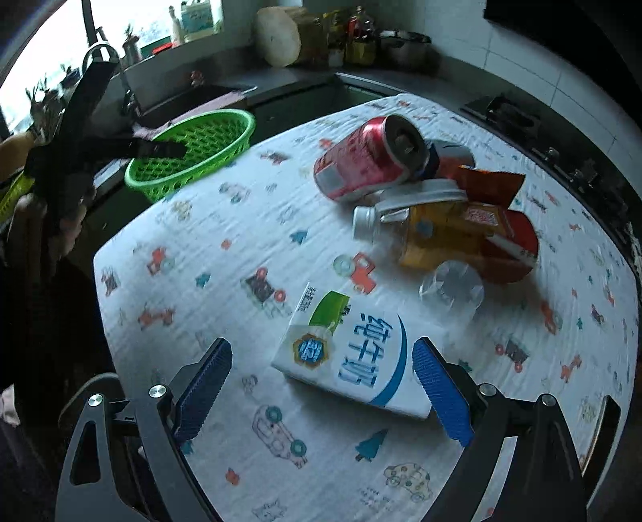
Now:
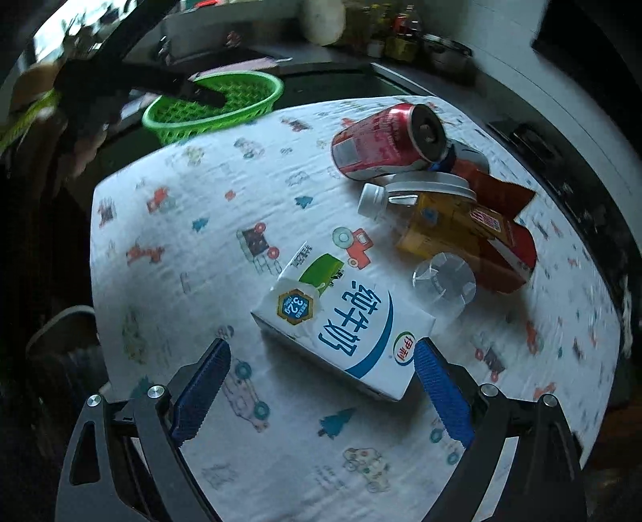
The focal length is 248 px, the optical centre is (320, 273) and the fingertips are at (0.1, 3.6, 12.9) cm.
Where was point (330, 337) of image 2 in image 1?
[349, 373]
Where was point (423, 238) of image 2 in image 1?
[422, 252]
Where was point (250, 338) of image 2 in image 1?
[274, 383]
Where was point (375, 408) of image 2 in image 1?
[406, 426]
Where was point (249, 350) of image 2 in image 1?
[276, 395]
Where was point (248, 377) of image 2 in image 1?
[280, 420]
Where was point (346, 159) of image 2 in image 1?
[331, 185]
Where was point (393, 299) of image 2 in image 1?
[404, 322]
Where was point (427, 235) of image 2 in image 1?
[425, 247]
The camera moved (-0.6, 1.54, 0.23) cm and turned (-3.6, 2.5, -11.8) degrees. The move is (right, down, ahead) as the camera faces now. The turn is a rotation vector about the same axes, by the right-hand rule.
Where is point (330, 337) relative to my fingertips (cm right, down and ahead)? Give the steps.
Same point in image 1: (349, 373)
Lens distortion: too large to triangulate
Estimated depth ≈ 14.2 cm
Right of the camera = (x − centre x) × depth / focal length = (330 − 320) × 14.2 / 248 = 0.6 cm
Down from the camera = (y − centre y) × depth / focal length = (337 − 273) × 14.2 / 248 = 3.7 cm
From the fingertips = (right, down, depth) − fingertips = (0.6, 3.7, 14.2) − (0.1, 3.6, 12.9) = (0.5, 0.1, 1.3) cm
Between the fingers? maybe
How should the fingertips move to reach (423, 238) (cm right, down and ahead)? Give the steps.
Same point in image 1: (422, 252)
Lens distortion: too large to triangulate
Estimated depth ≈ 18.4 cm
Right of the camera ≈ 8.2 cm
Down from the camera ≈ -2.8 cm
From the fingertips = (right, down, depth) − fingertips = (8.2, -2.8, 18.4) − (0.1, 3.6, 12.9) = (8.1, -6.4, 5.5) cm
Between the fingers? no
